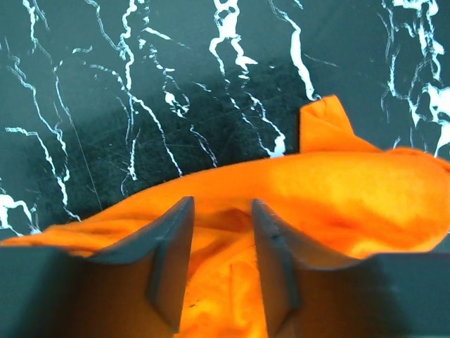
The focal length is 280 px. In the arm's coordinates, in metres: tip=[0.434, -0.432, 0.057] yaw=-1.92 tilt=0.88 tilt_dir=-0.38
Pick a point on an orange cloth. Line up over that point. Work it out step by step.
Orange cloth: pixel (364, 200)
Where the gripper would land: (221, 205)
Error right in the image ≈ 0.081 m
Error up in the image ≈ 0.004 m
Image right, in the arm's axes = (cos(yaw), sin(yaw)) = (cos(-1.92), sin(-1.92)) = (-0.342, -0.940)
Image up, in the arm's axes = (-sin(yaw), cos(yaw)) = (0.940, -0.342)
Move = error right × image right + error up × image up = 0.081 × (-0.342, -0.940) + 0.004 × (0.940, -0.342) = (-0.024, -0.078) m
New position = tip + move = (0.434, -0.432) + (-0.024, -0.078) = (0.410, -0.510) m
Distance to move = √((-0.024)² + (-0.078)²) = 0.082 m
Lined up before the move (within 0.02 m)? 0.082 ≥ 0.02, so no
